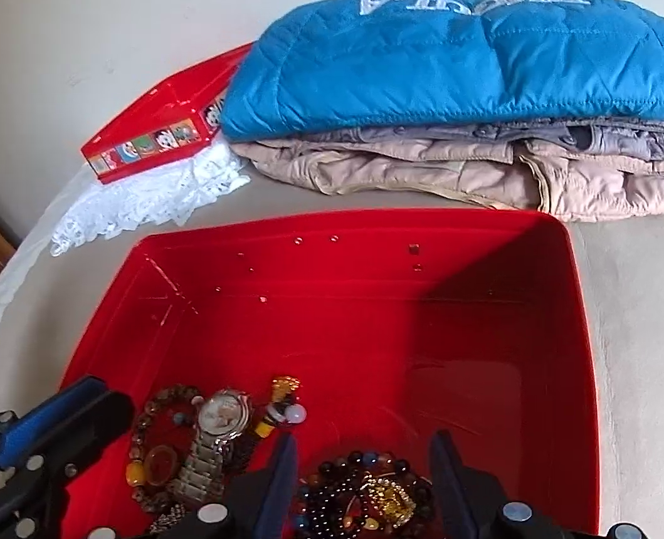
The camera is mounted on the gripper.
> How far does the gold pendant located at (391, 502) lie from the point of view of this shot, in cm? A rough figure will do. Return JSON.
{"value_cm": 14}
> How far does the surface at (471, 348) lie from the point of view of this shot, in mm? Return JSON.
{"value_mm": 189}
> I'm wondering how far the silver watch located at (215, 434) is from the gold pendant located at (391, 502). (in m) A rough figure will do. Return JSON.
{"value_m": 0.09}
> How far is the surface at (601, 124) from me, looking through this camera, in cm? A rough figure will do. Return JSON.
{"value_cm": 22}
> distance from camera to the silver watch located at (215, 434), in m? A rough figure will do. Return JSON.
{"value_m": 0.18}
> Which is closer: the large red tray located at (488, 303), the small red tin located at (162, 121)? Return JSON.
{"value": "large red tray"}
